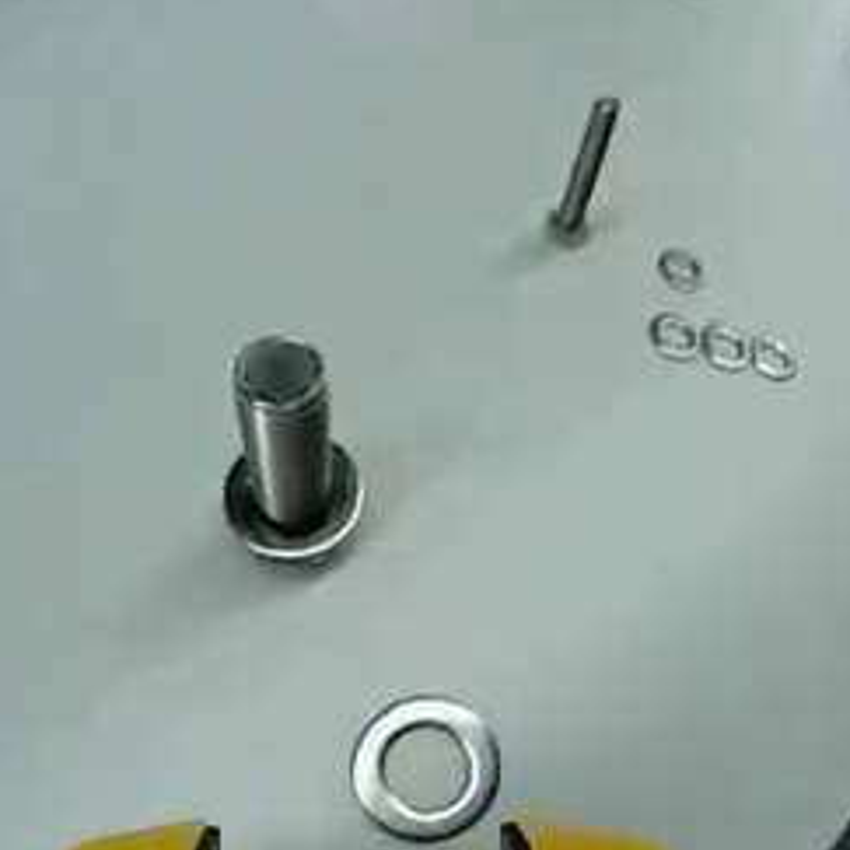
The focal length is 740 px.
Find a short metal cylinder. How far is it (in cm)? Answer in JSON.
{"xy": [285, 404], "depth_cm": 14.1}
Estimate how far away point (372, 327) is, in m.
0.23
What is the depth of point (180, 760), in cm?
17.2
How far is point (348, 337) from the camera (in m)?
0.23
